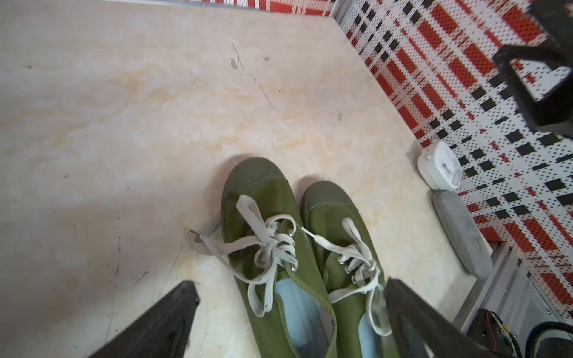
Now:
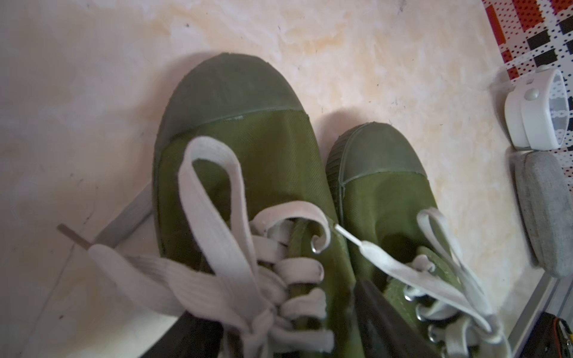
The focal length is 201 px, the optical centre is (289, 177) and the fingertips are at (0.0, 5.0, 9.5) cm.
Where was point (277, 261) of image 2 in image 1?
[274, 236]
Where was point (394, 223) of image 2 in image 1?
[337, 232]
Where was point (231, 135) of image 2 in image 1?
[253, 191]
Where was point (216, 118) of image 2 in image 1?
[246, 184]
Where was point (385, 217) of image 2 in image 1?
[332, 229]
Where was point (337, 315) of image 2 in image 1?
[300, 259]
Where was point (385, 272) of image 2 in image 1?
[327, 249]
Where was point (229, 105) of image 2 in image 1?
[251, 178]
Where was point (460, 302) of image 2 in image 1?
[357, 255]
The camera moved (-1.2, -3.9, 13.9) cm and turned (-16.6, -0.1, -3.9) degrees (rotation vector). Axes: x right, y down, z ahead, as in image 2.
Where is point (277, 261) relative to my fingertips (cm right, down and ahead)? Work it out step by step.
In image 1: (274, 236)
Lens distortion: small
Corrected for the turn = (274, 236) rotated by (16.6, 0.1, 3.9) degrees = (273, 175)
Disparity in y = 175 - 261 = -86 px
Pixels from centre = 175 - 177 = -2 px
Depth = (focal length * move down - pixels from centre * move ahead) / disparity = (201 * (-3.9) - (-2) * 13.9) / (-86) = (-783.9 - (-27.8)) / (-86) = -756.1 / (-86) = 8.8 cm
Right of the camera: about -0.5 cm
Down from the camera: about 3.5 cm
Offset = (right, down, depth) - fingertips = (-0.5, 3.5, 8.8) - (0.0, 5.0, 9.5) = (-0.5, -1.5, -0.7) cm
Between the fingers? maybe
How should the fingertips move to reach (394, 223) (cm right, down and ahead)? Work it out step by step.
In image 1: (337, 232)
Lens distortion: small
Corrected for the turn = (337, 232) rotated by (16.6, 0.1, 3.9) degrees = (334, 176)
Disparity in x = 334 - 394 = -60 px
Pixels from centre = 334 - 289 = 45 px
Depth = (focal length * move right - pixels from centre * move ahead) / disparity = (201 * (-1.2) - 45 * 13.9) / (-60) = (-241.2 - 625.5) / (-60) = -866.7 / (-60) = 14.4 cm
Right of the camera: about 7.5 cm
Down from the camera: about 3.1 cm
Offset = (right, down, depth) - fingertips = (7.5, 3.1, 14.4) - (0.0, 5.0, 9.5) = (7.5, -1.9, 4.9) cm
Between the fingers? no
